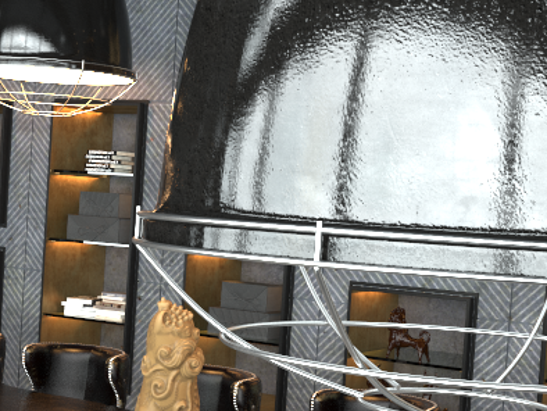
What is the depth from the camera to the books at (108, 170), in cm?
799.0
